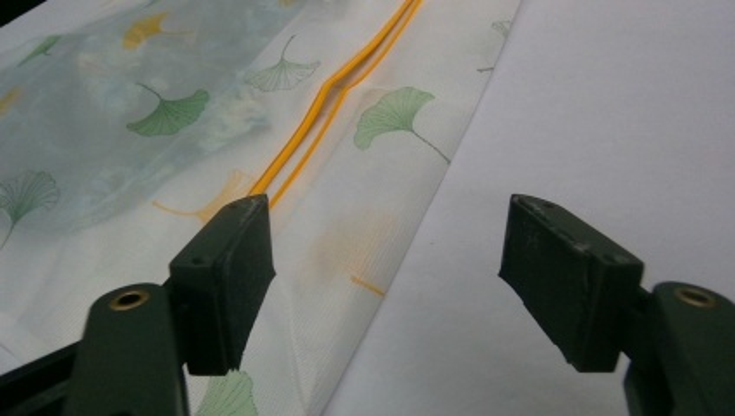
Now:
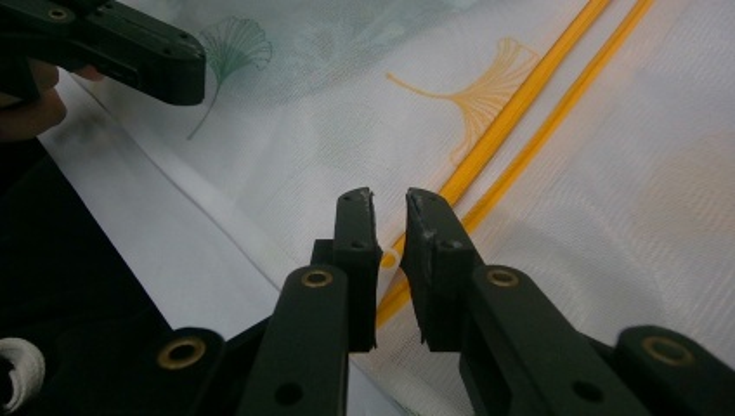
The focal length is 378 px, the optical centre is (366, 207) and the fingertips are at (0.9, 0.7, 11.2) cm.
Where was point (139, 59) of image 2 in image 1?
out of view
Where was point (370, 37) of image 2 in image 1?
[150, 175]
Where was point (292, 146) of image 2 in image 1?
[74, 266]
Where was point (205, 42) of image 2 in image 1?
[4, 192]
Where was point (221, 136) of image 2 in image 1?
[9, 267]
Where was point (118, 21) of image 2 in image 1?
out of view
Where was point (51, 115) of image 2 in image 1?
out of view
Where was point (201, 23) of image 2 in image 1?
[3, 177]
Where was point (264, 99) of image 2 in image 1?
[50, 233]
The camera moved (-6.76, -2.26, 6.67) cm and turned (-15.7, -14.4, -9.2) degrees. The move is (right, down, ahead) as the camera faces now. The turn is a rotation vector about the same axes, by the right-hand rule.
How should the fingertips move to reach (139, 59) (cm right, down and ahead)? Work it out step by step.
Same point in image 1: out of view, so can't triangulate
Estimated depth ~ 13.5 cm
Right of the camera = (x - centre x) * depth / focal length = (139 - 366) * 13.5 / 378 = -8.1 cm
Down from the camera = (y - centre y) * depth / focal length = (59 - 207) * 13.5 / 378 = -5.3 cm
From the fingertips = (right, down, depth) - fingertips = (-8.1, -5.3, 13.5) - (0.9, 0.7, 11.2) = (-9.0, -6.0, 2.3) cm
Is that point where the fingertips would close? no
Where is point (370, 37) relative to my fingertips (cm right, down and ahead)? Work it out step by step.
Same point in image 1: (150, 175)
Lens distortion: small
Without the rotation = (150, 175) rotated by (15.7, 14.4, 9.2) degrees = (267, 48)
Parallax in x = 267 - 370 = -103 px
Pixels from centre = 267 - 366 = -99 px
Depth = (focal length * move right - pixels from centre * move ahead) / parallax = (378 * (-6.76) - (-99) * 6.67) / (-103) = (-2555.28 - (-660.33)) / (-103) = -1894.95 / (-103) = 18.4 cm
Right of the camera = (x - centre x) * depth / focal length = (370 - 366) * 18.4 / 378 = 0.2 cm
Down from the camera = (y - centre y) * depth / focal length = (37 - 207) * 18.4 / 378 = -8.3 cm
From the fingertips = (right, down, depth) - fingertips = (0.2, -8.3, 18.4) - (0.9, 0.7, 11.2) = (-0.7, -9.0, 7.2) cm
Is that point where the fingertips would close? no
